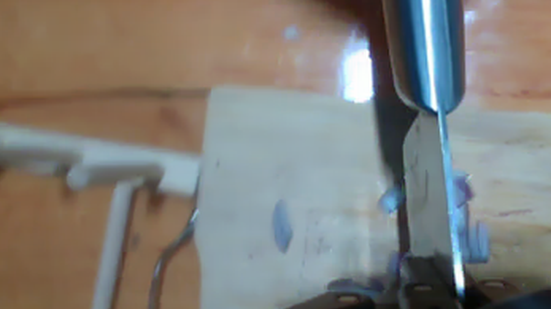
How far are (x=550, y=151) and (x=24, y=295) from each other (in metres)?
0.28

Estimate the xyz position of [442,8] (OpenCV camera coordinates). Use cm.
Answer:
(4.2, -3.7, 17.7)

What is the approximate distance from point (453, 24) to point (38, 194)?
278 mm

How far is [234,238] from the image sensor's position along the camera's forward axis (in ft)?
1.17

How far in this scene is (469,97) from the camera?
361 millimetres

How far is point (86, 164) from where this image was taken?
1.194ft

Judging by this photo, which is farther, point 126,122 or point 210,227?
point 126,122

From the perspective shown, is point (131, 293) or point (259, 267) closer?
point (259, 267)

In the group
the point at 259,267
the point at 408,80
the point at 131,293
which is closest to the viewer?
the point at 408,80

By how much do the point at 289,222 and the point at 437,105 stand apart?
184 millimetres

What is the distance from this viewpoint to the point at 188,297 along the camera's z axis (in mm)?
378

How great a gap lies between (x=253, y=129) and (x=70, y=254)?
0.12 m

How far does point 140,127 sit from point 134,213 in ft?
0.15

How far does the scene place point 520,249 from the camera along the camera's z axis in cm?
33.8

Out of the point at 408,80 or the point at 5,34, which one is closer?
the point at 408,80

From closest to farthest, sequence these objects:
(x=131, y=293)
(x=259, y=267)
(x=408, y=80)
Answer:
(x=408, y=80), (x=259, y=267), (x=131, y=293)

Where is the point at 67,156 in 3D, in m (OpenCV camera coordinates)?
(-0.103, 0.000, 0.362)

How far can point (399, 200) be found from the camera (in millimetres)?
347

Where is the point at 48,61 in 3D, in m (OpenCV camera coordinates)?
(-0.122, -0.051, 0.392)

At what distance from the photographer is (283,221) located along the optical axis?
35.4cm

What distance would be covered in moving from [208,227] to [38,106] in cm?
11.7

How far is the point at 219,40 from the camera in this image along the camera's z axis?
0.38m

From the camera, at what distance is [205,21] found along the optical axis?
38.1cm
